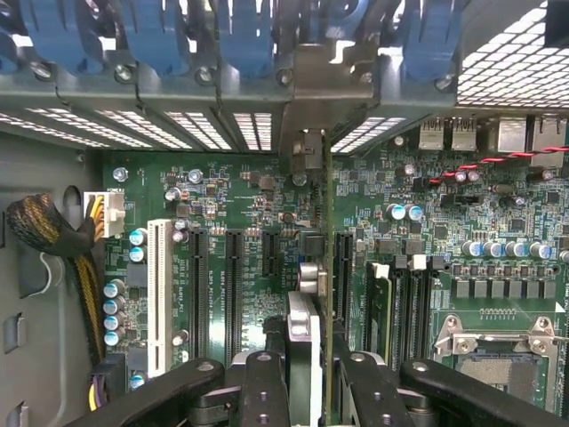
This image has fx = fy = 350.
- Compared with the spot at pixel <202, 142>, is the green motherboard at pixel <267, 195> closer to the camera?
- no
- The green motherboard at pixel <267, 195> to the spot at pixel <558, 349>, how far? (in inches) Answer in a sentence.
- The distance separating the green motherboard at pixel <267, 195> and the spot at pixel <558, 349> is roughly 7.8in.
- Give me the range from the camera to the spot at pixel <548, 68>. (in inches) Answer in a sentence.
- The distance between the lens and the spot at pixel <548, 68> is 4.6in.
- distance the spot at pixel <202, 142> and the spot at pixel <549, 191>
(in inches) Answer in a sentence.
- The distance separating the spot at pixel <202, 142> and the spot at pixel <549, 191> is roughly 7.9in.
